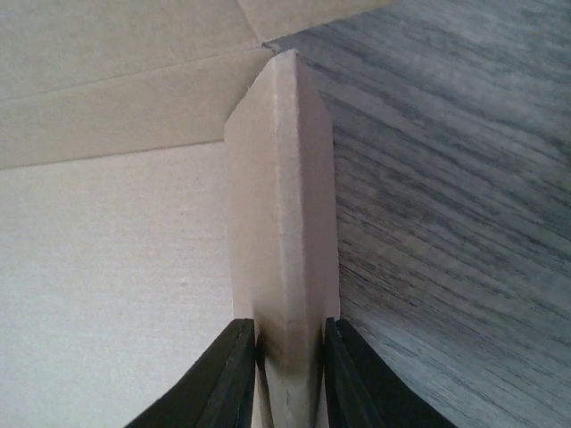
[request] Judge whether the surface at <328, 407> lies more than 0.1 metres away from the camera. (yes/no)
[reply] no
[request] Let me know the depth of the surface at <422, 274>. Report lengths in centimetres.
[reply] 12.4 centimetres
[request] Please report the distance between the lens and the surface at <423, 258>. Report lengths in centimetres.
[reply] 12.4 centimetres
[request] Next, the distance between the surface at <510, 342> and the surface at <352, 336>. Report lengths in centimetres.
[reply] 7.2 centimetres
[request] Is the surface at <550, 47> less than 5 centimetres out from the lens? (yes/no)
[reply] no
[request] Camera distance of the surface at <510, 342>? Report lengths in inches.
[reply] 4.6 inches
